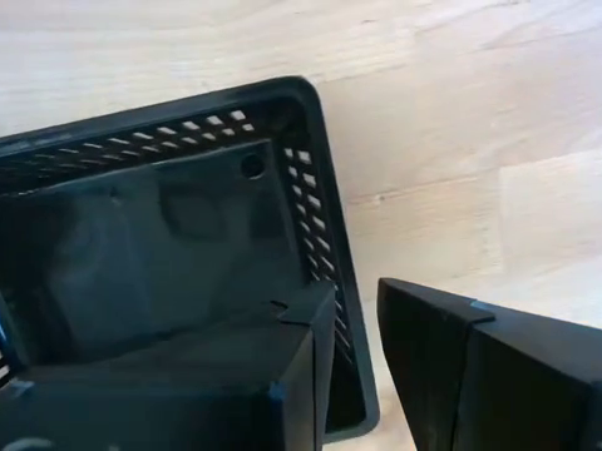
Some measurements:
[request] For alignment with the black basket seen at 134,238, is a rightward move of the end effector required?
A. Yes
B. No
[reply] B
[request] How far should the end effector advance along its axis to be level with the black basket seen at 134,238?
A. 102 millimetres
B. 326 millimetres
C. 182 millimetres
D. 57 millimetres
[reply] D
